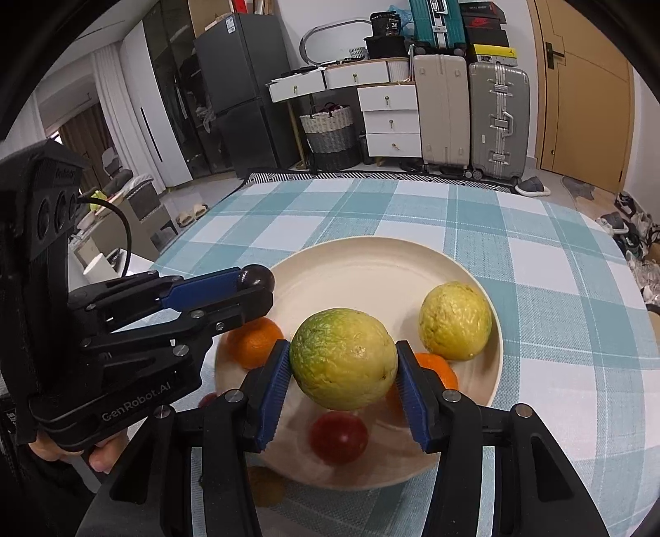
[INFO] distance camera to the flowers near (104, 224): No flowers in view
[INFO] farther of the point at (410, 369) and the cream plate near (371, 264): The cream plate near (371, 264)
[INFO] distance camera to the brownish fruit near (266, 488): 107 millimetres
